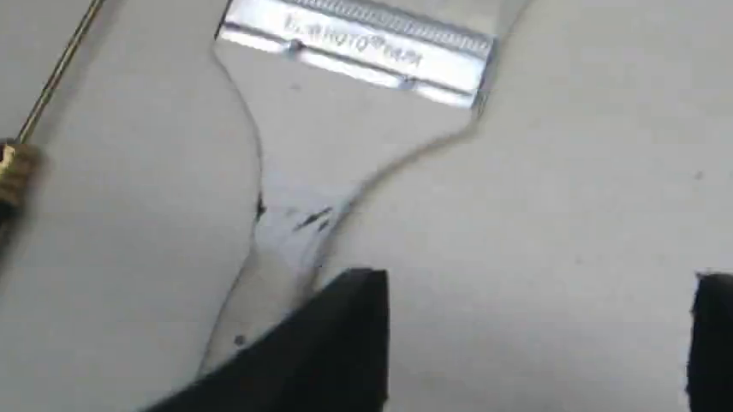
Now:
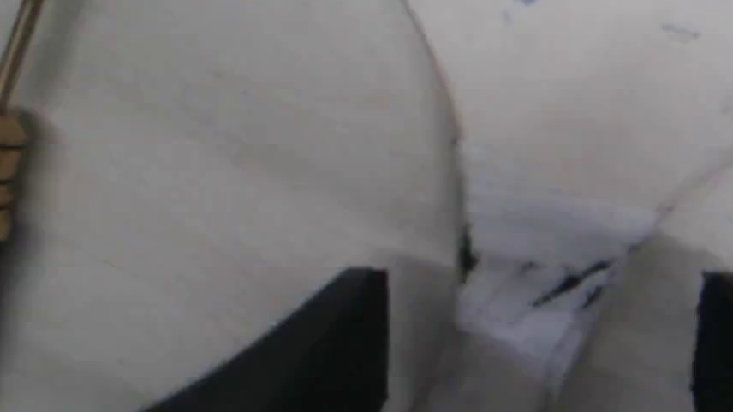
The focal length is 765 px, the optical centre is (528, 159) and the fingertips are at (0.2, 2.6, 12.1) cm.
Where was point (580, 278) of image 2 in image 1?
[317, 216]
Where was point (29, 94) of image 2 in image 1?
[39, 138]
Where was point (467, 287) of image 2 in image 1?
[259, 223]
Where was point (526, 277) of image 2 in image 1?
[290, 216]
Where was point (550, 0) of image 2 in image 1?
[307, 90]
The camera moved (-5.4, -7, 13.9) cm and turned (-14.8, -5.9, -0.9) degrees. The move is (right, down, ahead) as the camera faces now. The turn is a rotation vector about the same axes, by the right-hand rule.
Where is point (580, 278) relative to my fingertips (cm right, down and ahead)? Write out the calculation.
In image 1: (317, 216)
Lens distortion: small
Corrected for the turn = (317, 216) rotated by (14.8, 5.9, 0.9) degrees = (398, 15)
Disparity in y = 15 - 278 = -263 px
Pixels from centre = 15 - 159 = -144 px
Depth = (focal length * move down - pixels from centre * move ahead) / disparity = (765 * (-7) - (-144) * 13.9) / (-263) = (-5355 - (-2001.6)) / (-263) = -3353.4 / (-263) = 12.8 cm
Right of the camera = (x - centre x) * depth / focal length = (580 - 528) * 12.8 / 765 = 0.9 cm
Down from the camera = (y - centre y) * depth / focal length = (278 - 159) * 12.8 / 765 = 2.0 cm
From the fingertips = (right, down, depth) - fingertips = (0.9, 2.0, 12.8) - (0.2, 2.6, 12.1) = (0.7, -0.6, 0.7) cm
Between the fingers? maybe
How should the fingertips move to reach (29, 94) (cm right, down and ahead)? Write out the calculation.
In image 1: (39, 138)
Lens distortion: small
Corrected for the turn = (39, 138) rotated by (14.8, 5.9, 0.9) degrees = (128, -66)
Disparity in y = -66 - 94 = -160 px
Pixels from centre = -66 - 159 = -225 px
Depth = (focal length * move down - pixels from centre * move ahead) / disparity = (765 * (-7) - (-225) * 13.9) / (-160) = (-5355 - (-3127.5)) / (-160) = -2227.5 / (-160) = 13.9 cm
Right of the camera = (x - centre x) * depth / focal length = (29 - 528) * 13.9 / 765 = -9.1 cm
Down from the camera = (y - centre y) * depth / focal length = (94 - 159) * 13.9 / 765 = -1.2 cm
From the fingertips = (right, down, depth) - fingertips = (-9.1, -1.2, 13.9) - (0.2, 2.6, 12.1) = (-9.3, -3.8, 1.8) cm
Between the fingers? no
